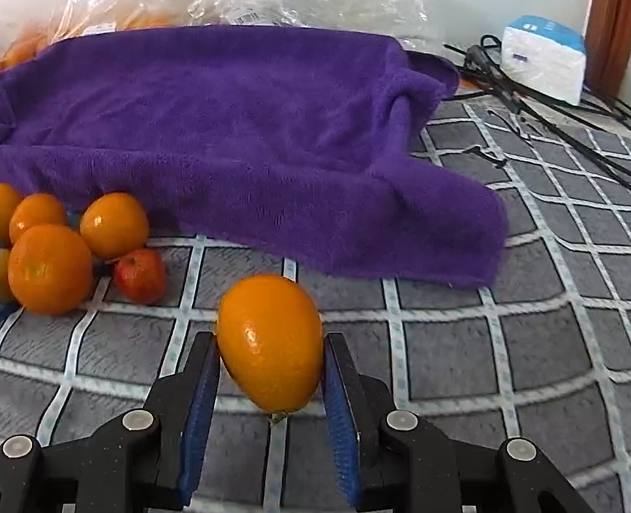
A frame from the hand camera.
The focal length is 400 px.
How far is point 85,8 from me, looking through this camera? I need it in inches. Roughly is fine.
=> 14 inches
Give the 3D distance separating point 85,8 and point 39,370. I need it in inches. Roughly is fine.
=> 17 inches
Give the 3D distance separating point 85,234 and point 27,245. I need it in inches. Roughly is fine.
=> 1 inch
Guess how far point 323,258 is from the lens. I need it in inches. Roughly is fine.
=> 7 inches
